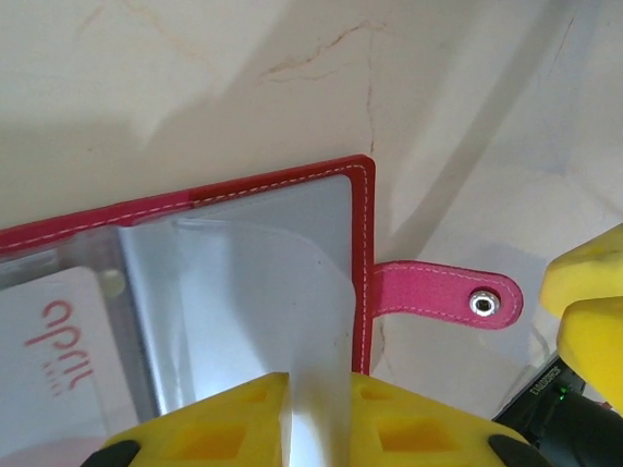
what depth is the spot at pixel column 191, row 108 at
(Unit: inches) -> 3.6 inches
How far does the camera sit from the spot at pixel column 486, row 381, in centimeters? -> 25.5 centimeters
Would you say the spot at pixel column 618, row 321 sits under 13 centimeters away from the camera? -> Yes
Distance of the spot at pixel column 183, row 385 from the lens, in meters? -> 0.105 meters
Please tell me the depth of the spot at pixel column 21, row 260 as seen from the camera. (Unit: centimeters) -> 7.5 centimeters
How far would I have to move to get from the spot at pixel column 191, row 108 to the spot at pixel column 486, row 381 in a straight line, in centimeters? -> 23.9 centimeters
